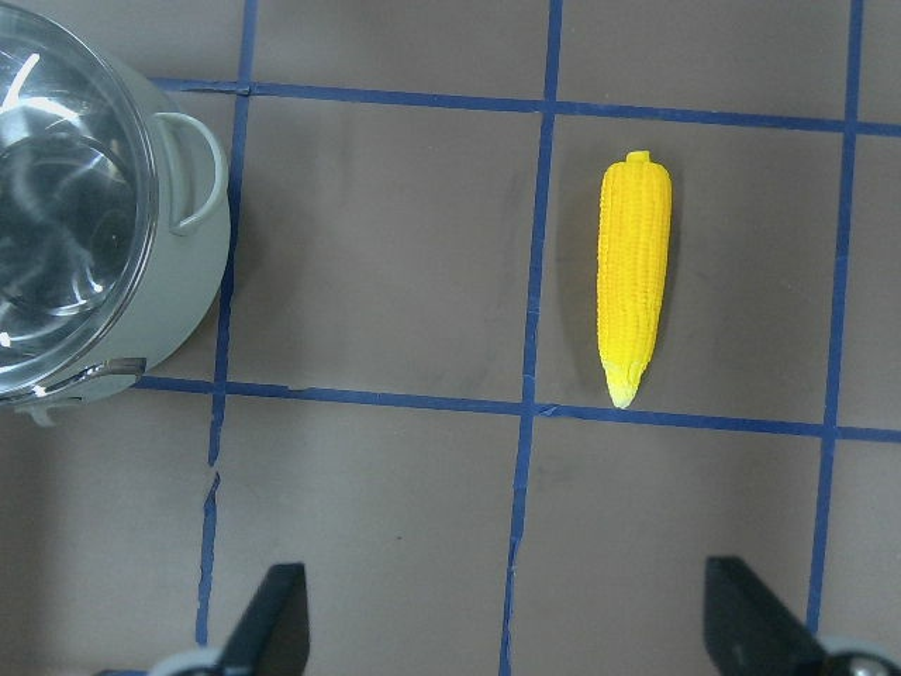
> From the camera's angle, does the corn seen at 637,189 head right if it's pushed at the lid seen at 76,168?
no
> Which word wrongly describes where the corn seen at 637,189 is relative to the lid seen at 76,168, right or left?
left
